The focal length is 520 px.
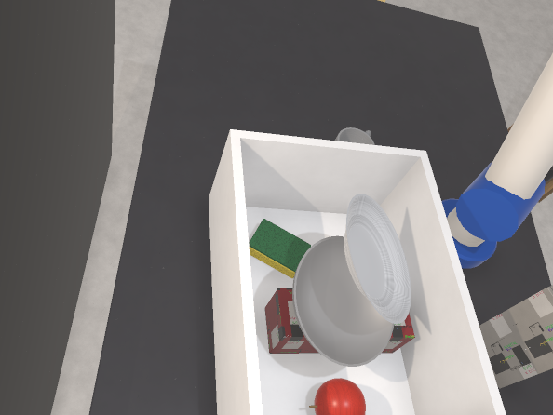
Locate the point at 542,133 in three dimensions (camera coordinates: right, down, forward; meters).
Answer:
(0.351, -0.097, 0.705)

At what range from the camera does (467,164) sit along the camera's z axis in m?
1.058

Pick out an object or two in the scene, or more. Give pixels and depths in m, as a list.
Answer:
- sponge [277, 247]: 0.787 m
- plate [377, 259]: 0.701 m
- box [540, 335]: 0.716 m
- bowl [336, 307]: 0.697 m

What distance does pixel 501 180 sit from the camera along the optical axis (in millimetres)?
781

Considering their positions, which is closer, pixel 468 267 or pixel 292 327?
pixel 292 327

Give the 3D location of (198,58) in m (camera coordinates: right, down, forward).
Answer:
(-0.150, -0.287, 1.005)

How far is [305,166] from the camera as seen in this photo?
2.517 feet

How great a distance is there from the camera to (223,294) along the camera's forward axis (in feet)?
2.191

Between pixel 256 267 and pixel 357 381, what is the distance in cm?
22.3

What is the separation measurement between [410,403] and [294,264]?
260 mm

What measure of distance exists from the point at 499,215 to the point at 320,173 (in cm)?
27.7

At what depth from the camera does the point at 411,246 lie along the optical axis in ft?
2.563

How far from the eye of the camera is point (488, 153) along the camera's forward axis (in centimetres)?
109.5

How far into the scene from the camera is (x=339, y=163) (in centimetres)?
77.0

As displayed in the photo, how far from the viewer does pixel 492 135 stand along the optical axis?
1.129 metres

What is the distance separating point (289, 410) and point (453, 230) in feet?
1.379
